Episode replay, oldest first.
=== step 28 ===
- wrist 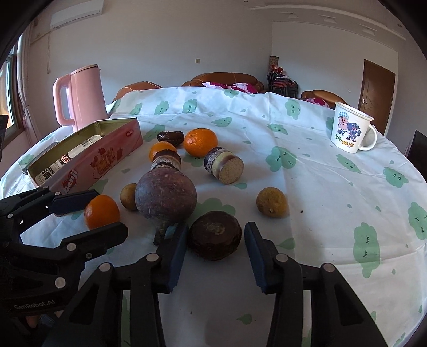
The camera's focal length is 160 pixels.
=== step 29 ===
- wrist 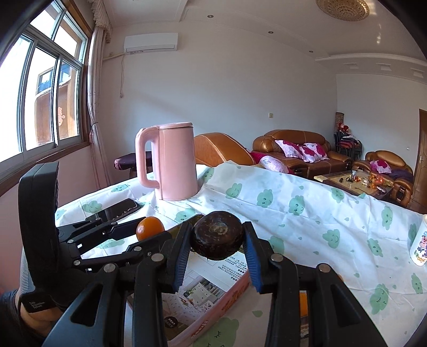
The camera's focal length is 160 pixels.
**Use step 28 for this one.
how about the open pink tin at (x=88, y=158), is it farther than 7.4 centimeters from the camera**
yes

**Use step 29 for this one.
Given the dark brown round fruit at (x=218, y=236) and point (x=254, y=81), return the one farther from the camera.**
point (x=254, y=81)

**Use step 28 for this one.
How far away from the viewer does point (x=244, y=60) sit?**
297.0 centimeters

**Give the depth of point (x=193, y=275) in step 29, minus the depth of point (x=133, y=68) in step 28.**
-154.7 centimeters

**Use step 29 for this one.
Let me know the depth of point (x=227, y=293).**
15.4 centimeters

